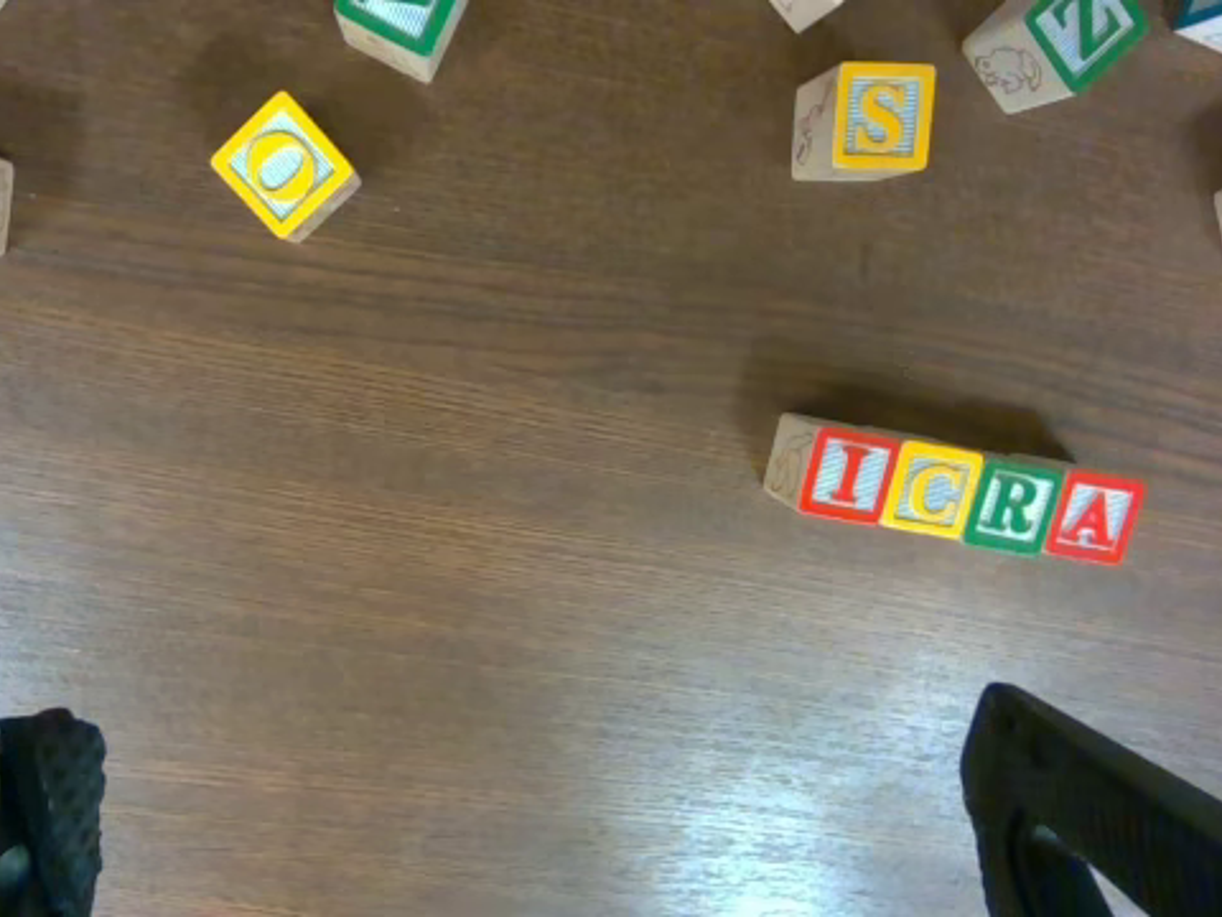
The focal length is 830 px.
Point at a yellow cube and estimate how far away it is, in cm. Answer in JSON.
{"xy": [866, 105], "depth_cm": 25.0}
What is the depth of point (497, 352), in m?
0.28
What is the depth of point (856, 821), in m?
0.33
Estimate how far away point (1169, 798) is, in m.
0.07
